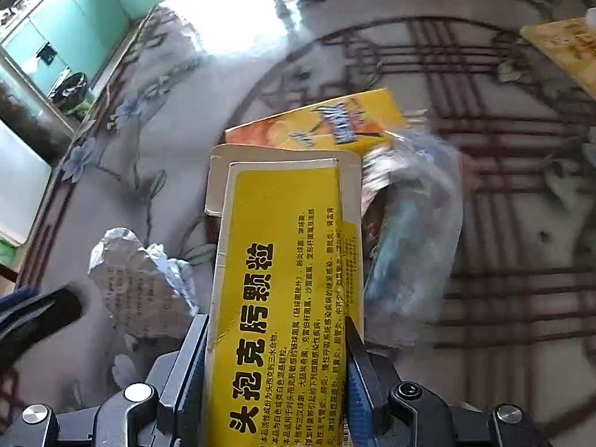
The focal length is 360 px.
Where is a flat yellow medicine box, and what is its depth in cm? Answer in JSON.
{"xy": [282, 312], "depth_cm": 10.0}
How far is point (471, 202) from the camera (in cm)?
22.6
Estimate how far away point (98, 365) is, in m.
0.249
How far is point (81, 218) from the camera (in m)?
0.334
